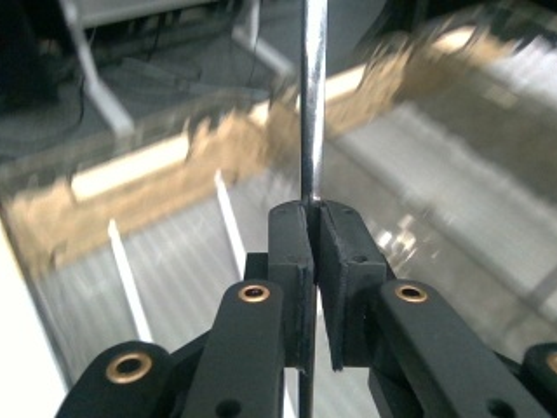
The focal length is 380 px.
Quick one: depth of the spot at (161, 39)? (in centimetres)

171.9 centimetres

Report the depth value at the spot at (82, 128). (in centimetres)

132.4 centimetres

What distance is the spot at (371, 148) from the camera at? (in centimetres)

35.4 centimetres

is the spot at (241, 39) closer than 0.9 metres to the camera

No

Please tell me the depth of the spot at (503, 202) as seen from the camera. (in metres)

0.322 metres

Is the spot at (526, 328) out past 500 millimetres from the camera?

No

